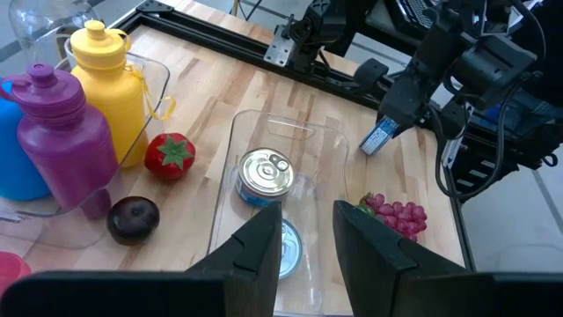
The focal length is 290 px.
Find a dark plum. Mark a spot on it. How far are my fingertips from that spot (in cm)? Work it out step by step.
Where the fingertips would meet: pixel (310, 211), depth: about 11.0 cm
Dark plum: pixel (132, 218), depth: about 32.0 cm
Ahead = object depth - fingertip depth = 32.0 - 11.0 = 21.0 cm
Right of the fingertips: about -18.1 cm
Down from the fingertips: about 4.6 cm
Total distance = sqrt(ahead^2 + right^2 + down^2) = sqrt(21.0^2 + (-18.1)^2 + 4.6^2) = 28.1 cm
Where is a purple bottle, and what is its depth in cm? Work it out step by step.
Pixel: (61, 132)
Opposite edges: (26, 74), (105, 197)
Apparent size = sqrt((105 - 26)^2 + (197 - 74)^2) = 146 px
Real size: about 13.7 cm
Depth = focal length * real size / apparent size = 290 * 13.7 / 146 = 27.2 cm
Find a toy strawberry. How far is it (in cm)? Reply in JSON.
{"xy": [171, 156], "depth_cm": 37.8}
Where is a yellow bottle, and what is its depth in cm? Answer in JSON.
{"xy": [111, 88], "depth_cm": 30.7}
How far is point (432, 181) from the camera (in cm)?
57.5
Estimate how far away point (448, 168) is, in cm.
61.3
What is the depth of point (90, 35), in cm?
27.6
